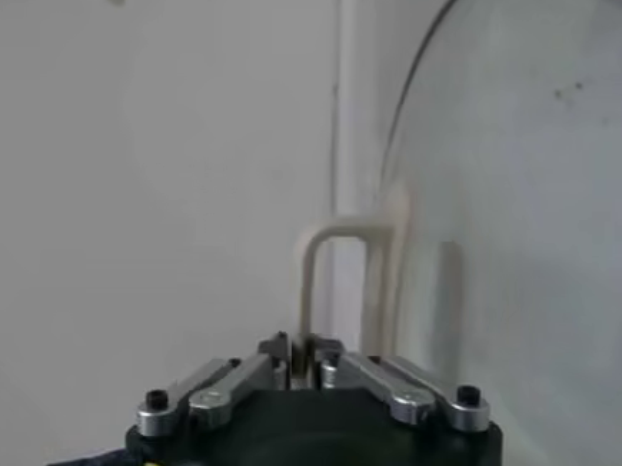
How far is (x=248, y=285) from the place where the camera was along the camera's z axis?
2.129ft

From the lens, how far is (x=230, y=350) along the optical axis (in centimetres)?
66.4

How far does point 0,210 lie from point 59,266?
4.15 inches

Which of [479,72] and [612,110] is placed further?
[479,72]

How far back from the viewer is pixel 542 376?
0.568 feet

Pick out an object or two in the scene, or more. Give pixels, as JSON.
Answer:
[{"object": "glass lid", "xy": [556, 182]}]

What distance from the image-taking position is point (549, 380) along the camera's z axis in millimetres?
169

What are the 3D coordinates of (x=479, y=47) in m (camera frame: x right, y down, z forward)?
(0.075, -0.082, 0.218)

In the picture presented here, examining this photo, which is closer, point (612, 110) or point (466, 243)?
point (612, 110)

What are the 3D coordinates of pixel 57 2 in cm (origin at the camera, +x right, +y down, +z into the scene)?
(-31.3, -28.5, 55.6)

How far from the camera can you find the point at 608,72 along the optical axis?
0.463 feet

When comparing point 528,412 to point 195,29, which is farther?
point 195,29

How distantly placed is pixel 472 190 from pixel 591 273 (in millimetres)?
84

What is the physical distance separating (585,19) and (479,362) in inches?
5.59

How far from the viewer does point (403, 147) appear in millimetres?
324

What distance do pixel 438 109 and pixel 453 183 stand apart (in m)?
0.046

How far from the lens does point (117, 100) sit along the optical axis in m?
0.587

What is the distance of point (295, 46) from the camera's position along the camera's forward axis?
0.596 m
